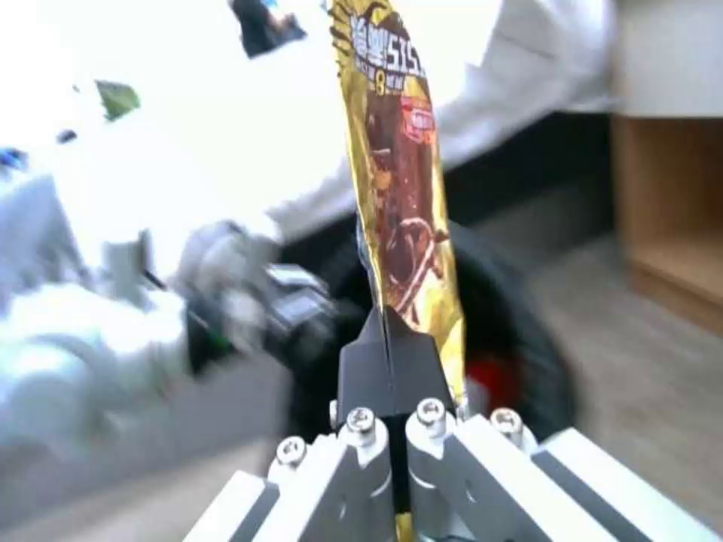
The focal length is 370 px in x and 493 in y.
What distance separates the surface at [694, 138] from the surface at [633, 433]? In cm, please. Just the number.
39.7

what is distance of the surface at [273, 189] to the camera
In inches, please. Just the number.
24.9

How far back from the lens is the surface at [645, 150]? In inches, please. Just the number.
25.0

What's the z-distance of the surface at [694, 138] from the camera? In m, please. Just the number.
0.627

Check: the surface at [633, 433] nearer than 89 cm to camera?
Yes

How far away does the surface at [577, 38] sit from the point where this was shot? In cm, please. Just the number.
56.5

